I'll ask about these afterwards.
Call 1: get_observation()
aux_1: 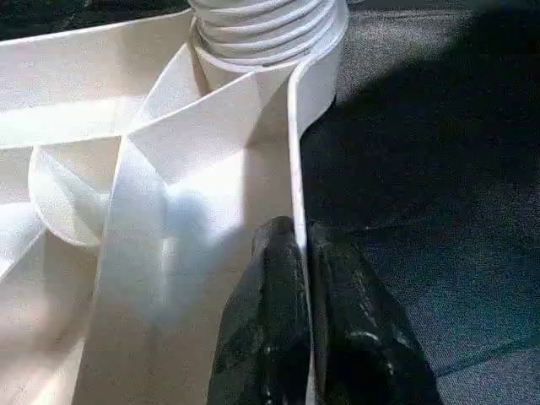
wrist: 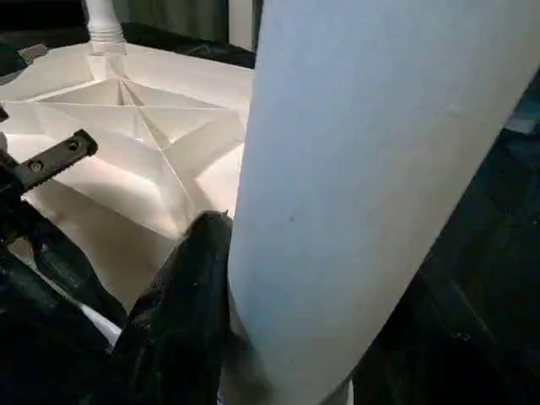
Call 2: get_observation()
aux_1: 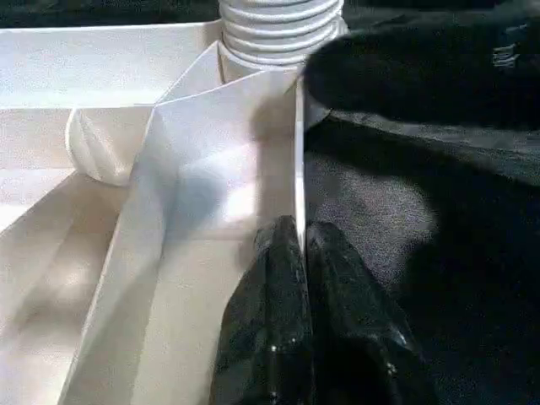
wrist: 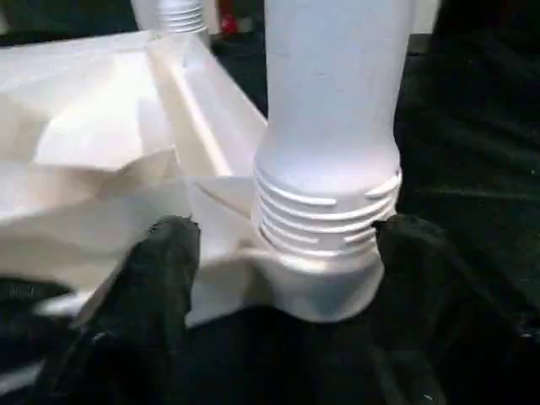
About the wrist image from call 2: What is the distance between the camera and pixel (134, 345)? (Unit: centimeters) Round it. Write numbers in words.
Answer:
Six centimetres.
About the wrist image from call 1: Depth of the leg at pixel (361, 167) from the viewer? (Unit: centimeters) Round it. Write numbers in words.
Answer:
Five centimetres.
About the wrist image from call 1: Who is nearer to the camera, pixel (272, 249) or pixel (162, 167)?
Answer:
Pixel (272, 249).
